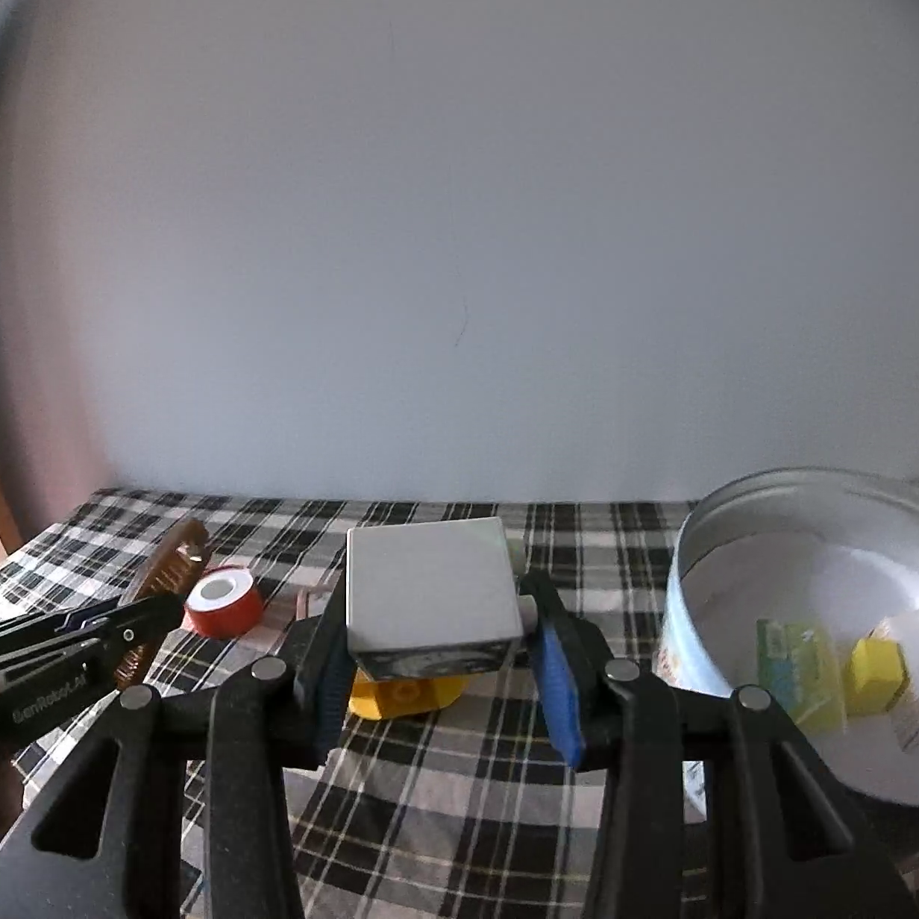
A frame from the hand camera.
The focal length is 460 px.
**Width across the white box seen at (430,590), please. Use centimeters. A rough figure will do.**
approx. 4 centimeters

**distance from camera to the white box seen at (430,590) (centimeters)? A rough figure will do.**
approx. 10 centimeters

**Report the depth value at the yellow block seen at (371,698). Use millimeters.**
approx. 185 millimeters

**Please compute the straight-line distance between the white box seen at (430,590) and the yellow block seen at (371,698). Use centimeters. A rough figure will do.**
approx. 12 centimeters

